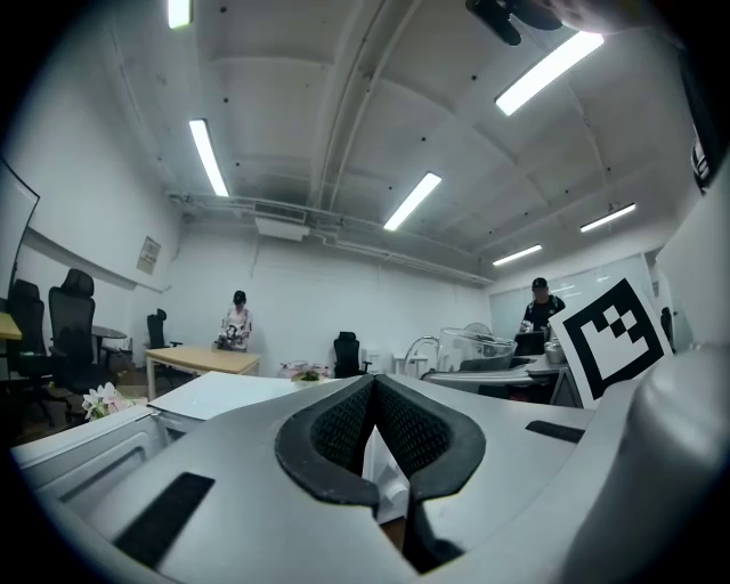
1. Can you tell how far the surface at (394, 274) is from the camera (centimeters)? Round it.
422 centimeters, roughly.
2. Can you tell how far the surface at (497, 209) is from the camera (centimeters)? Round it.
313 centimeters, roughly.
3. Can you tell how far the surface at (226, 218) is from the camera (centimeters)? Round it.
299 centimeters, roughly.
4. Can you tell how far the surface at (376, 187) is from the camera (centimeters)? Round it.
294 centimeters, roughly.
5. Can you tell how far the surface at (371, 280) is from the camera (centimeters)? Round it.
396 centimeters, roughly.
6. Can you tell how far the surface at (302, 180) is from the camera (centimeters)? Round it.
261 centimeters, roughly.
